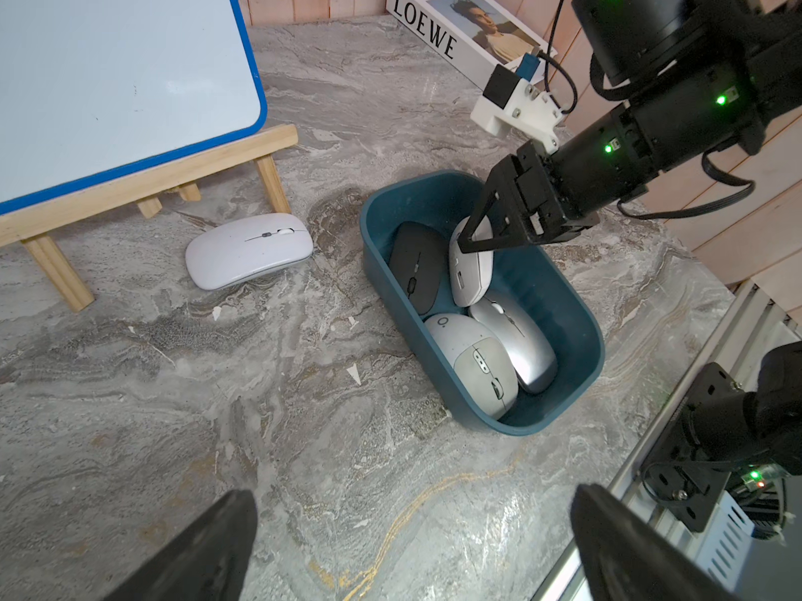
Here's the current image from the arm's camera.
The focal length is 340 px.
Input: If the wrist turned the camera away from the wooden easel, would it be turning left or right?
Output: right
Input: First claim: the white mouse at x=257, y=245 is nearer the camera than the wooden easel. Second claim: the wooden easel is nearer the camera than the white mouse at x=257, y=245. Which is true, the second claim or the first claim?
Output: the second claim
Input: To remove the wooden easel from the shot by discarding one half, right or left, which half goes?
Output: left
